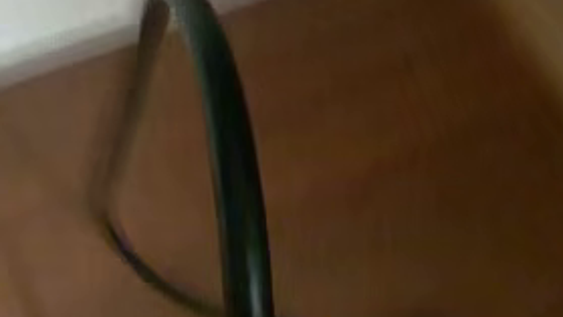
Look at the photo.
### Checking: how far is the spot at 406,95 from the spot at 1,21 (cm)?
roughly 24.7 cm

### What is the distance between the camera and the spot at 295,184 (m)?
roughly 0.383 m

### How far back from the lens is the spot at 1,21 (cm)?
roughly 35.6 cm

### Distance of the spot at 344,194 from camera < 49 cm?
yes

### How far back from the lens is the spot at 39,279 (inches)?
roughly 13.4 in

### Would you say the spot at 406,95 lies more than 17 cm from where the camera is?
yes

